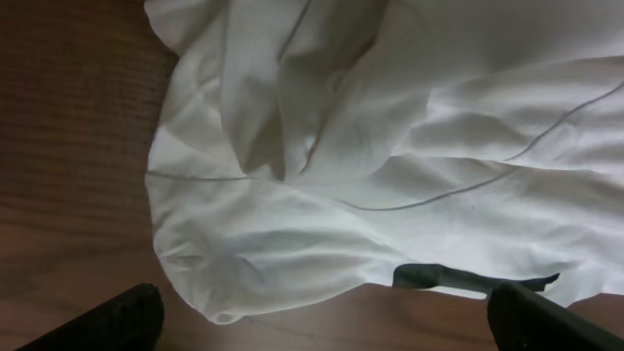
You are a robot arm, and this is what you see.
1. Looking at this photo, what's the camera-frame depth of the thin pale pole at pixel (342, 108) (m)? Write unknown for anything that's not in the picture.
unknown
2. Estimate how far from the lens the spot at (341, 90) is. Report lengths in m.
around 0.073 meters
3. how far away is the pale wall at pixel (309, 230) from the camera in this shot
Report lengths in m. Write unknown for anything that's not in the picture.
unknown
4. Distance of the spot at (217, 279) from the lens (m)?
around 0.123 meters
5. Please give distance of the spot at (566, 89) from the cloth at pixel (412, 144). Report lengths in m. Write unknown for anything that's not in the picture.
around 0.047 meters
